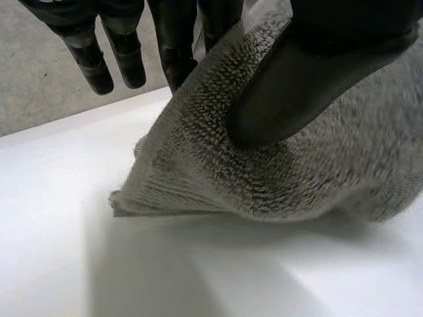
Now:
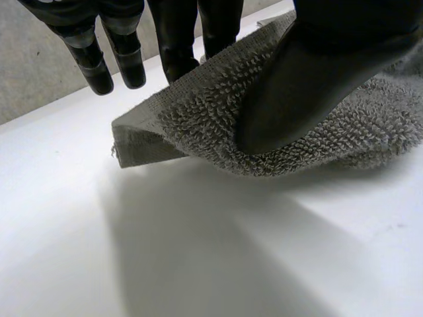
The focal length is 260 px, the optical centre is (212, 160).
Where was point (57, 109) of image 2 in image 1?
[54, 132]
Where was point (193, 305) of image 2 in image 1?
out of view
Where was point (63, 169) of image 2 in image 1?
[43, 202]
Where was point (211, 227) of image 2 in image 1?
[173, 296]
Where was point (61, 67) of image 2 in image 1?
[66, 90]
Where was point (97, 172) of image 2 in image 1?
[75, 212]
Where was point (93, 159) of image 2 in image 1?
[75, 196]
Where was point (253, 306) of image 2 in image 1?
out of view
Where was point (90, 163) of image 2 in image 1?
[71, 200]
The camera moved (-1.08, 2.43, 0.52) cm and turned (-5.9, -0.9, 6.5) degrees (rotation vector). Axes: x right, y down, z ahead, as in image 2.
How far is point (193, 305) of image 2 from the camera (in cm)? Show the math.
In image 1: out of view, so can't triangulate
Depth ≈ 11.0 cm
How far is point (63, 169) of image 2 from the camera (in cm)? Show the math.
In image 1: (43, 202)
Lens distortion: small
Without the rotation = (43, 202) rotated by (5.9, 0.9, -6.5) degrees = (55, 193)
Parallax in y = 193 - 169 = 24 px
Pixels from centre = 193 - 160 = 33 px
Depth = (focal length · move down - pixels from centre · move ahead) / parallax = (260 · 2.43 - 33 · 0.52) / 24 = (631.8 - 17.16) / 24 = 614.64 / 24 = 25.6 cm
